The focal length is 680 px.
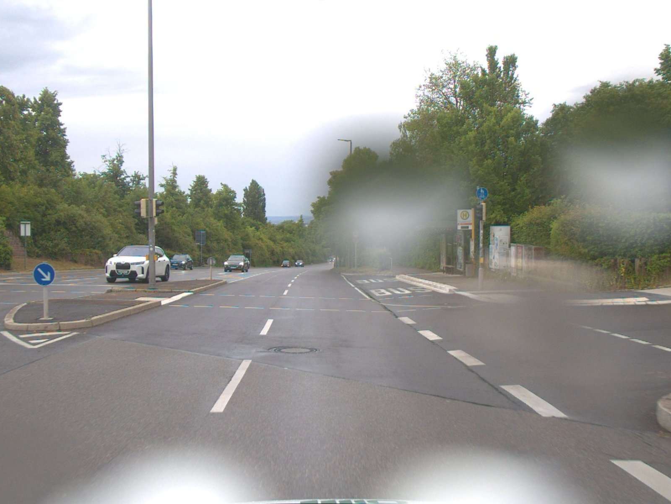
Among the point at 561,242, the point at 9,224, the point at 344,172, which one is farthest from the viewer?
the point at 344,172

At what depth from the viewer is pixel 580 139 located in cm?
3088

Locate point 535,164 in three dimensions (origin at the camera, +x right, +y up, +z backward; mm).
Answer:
(9531, 3962, -32477)

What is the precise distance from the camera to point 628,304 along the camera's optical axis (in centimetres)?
1656

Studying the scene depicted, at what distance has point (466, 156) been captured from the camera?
109 ft

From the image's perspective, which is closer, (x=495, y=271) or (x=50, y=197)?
(x=495, y=271)

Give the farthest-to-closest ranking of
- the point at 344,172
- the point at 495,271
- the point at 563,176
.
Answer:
the point at 344,172 → the point at 563,176 → the point at 495,271

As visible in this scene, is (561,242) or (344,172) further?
(344,172)

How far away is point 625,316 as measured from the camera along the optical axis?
14.3 meters

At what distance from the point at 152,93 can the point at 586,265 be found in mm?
15504

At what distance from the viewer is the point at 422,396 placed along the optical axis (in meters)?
7.51

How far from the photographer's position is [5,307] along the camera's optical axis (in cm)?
1726

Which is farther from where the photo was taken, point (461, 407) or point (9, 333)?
point (9, 333)

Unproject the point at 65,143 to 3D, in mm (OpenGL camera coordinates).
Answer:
(-31708, 12134, -78549)

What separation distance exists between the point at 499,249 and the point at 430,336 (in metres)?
18.5

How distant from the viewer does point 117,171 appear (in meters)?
67.2

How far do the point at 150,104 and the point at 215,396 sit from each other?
60.5ft

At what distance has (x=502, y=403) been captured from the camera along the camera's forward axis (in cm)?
728

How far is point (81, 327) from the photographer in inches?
495

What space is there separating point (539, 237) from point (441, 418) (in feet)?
71.6

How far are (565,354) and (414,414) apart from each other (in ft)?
14.5

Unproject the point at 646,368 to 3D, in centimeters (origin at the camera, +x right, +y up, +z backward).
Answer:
(397, -142, -878)

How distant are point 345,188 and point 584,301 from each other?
1636 inches
